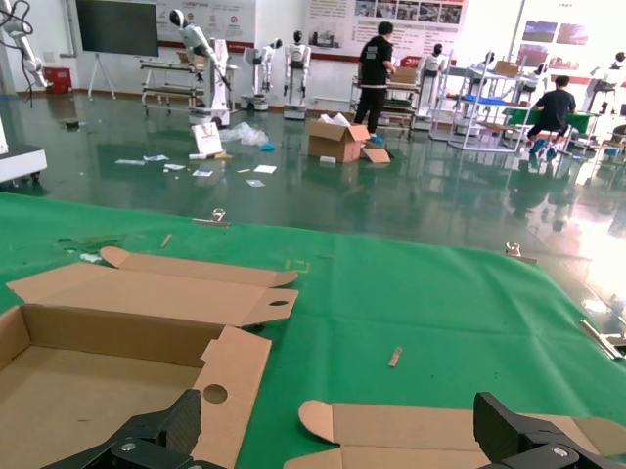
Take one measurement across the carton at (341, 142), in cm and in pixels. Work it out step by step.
True size ≈ 57.3 cm
Edges: (309, 139), (360, 144)
Size in the image = sqrt((360 - 309)^2 + (144 - 139)^2) = 51 px
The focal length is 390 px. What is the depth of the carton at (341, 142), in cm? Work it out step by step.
Distance from the camera = focal length * true size / size in the image = 390 * 57.3 / 51 = 438.2 cm
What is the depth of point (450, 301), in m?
0.567
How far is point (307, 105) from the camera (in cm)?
583.7
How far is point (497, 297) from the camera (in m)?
0.583
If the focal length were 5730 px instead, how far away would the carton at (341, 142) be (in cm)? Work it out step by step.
Distance from the camera = focal length * true size / size in the image = 5730 * 57.3 / 51 = 6437.8 cm
